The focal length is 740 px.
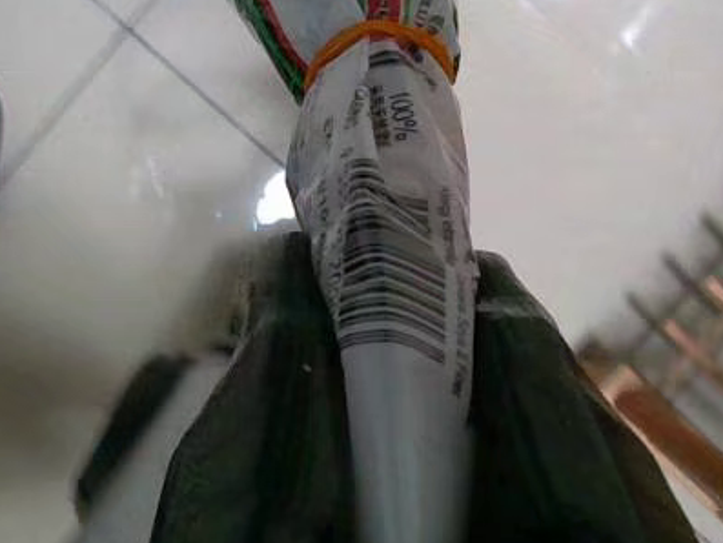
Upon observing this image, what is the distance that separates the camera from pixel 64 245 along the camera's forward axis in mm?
600

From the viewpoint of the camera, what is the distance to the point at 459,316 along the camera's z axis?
0.072 metres

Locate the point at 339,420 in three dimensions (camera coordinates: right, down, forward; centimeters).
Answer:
(-0.2, 1.3, 6.4)

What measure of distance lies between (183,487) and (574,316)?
61.5cm

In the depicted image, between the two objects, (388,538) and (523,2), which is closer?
(388,538)

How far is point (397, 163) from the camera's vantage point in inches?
3.15

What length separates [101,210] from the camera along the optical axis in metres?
0.597

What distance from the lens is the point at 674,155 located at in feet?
2.066

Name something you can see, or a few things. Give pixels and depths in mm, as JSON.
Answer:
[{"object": "rolled printed packet", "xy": [372, 106], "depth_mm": 90}]

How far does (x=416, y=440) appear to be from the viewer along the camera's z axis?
64 mm

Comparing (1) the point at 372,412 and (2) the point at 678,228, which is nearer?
(1) the point at 372,412

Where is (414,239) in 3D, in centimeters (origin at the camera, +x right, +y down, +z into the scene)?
(0.5, -0.3, 7.3)

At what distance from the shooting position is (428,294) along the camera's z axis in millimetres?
70

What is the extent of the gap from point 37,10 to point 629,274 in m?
0.536

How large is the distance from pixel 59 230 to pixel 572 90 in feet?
1.462

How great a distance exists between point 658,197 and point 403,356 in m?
0.622

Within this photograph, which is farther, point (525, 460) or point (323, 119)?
point (323, 119)

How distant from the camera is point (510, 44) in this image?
0.608 meters
